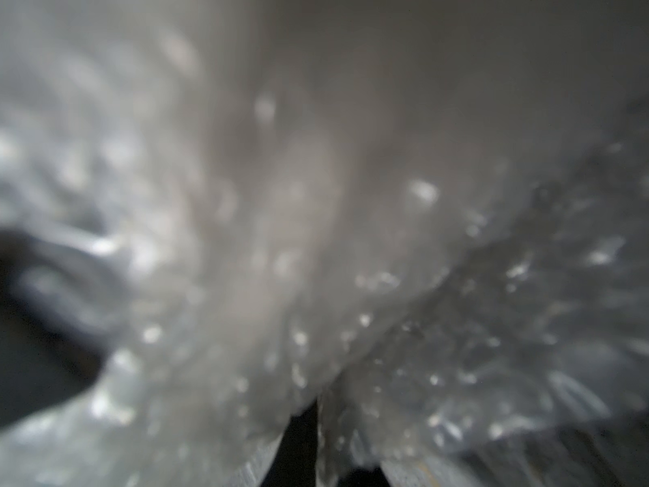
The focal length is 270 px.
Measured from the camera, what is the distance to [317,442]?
0.071 meters

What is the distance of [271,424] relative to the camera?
11.3 centimetres

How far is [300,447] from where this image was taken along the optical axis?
2.66 inches

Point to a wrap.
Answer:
(246, 253)

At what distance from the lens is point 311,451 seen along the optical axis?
0.068m

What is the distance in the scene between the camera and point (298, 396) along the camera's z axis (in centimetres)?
8.9
